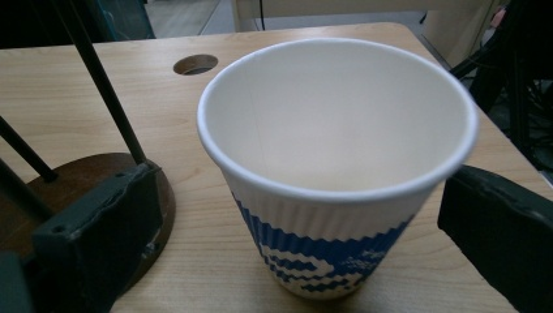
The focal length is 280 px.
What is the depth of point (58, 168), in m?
0.188
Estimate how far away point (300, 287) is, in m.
0.115
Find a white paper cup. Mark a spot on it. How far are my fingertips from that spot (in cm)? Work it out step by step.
Where the fingertips would meet: pixel (298, 172), depth ≈ 11.2 cm
White paper cup: pixel (338, 120), depth ≈ 12.8 cm
Ahead = object depth - fingertip depth = 12.8 - 11.2 = 1.6 cm
Right of the fingertips ≈ 2.0 cm
Down from the fingertips ≈ -2.3 cm
Straight-line distance = sqrt(ahead^2 + right^2 + down^2) = sqrt(1.6^2 + 2.0^2 + (-2.3)^2) = 3.4 cm
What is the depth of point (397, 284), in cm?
13.2
